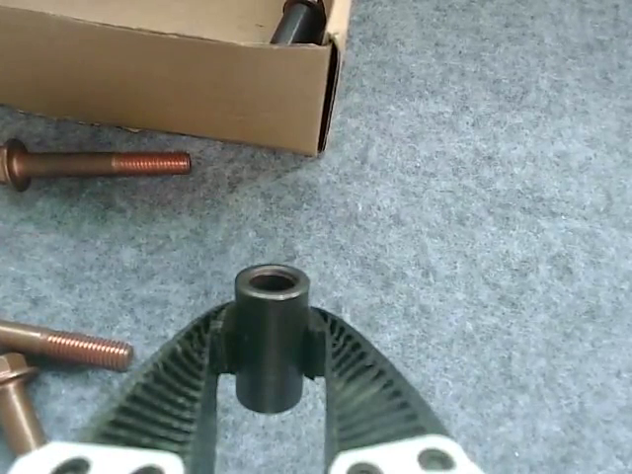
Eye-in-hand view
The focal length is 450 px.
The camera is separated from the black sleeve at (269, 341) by 110 mm.
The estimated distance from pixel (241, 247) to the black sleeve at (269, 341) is 70 mm.
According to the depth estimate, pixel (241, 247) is 175 mm from the camera.
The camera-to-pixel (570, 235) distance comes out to 182 mm.
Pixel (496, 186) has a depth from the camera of 189 mm.
